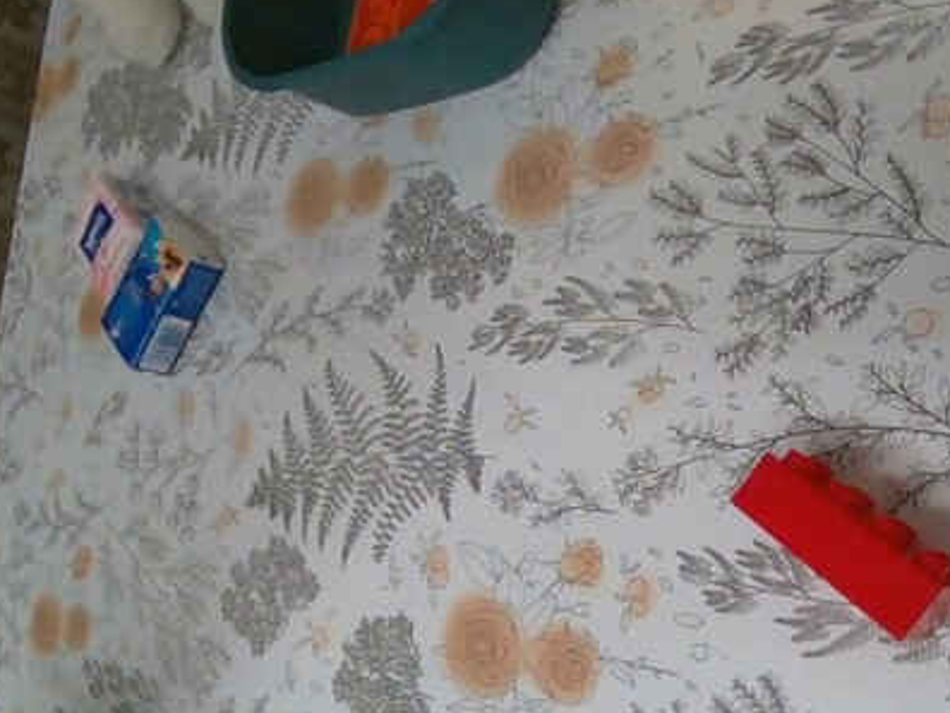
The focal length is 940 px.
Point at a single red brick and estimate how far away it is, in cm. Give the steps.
Position in the image: (848, 546)
Edges: (759, 463), (935, 608)
Span in pixels = sqrt((935 - 759)**2 + (608 - 463)**2) = 228 px
True span ~ 6.3 cm
Depth = focal length * true span / span in pixels = 940 * 6.3 / 228 = 26.0 cm
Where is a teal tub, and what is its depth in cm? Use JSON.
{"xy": [387, 75], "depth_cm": 39.4}
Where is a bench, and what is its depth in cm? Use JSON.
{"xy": [716, 284], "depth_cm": 33.5}
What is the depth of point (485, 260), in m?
0.404
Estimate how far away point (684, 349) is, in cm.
33.9
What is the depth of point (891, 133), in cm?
30.4
